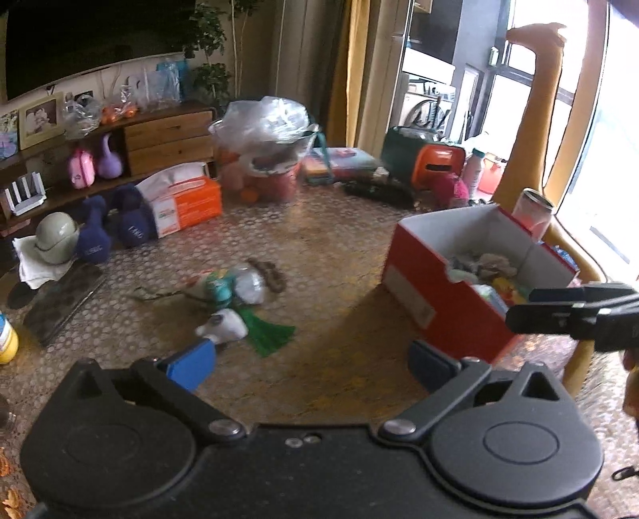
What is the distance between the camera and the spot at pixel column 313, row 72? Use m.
Depth: 1.429 meters.

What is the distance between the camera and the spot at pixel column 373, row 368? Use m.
Depth: 0.323 meters.

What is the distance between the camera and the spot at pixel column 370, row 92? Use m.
Depth: 1.488 meters.

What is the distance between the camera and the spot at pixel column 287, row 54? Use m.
Depth: 1.379 meters.

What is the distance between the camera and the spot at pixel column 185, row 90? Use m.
Depth: 1.420 meters.

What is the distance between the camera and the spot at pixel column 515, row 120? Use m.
Depth: 2.075 meters.

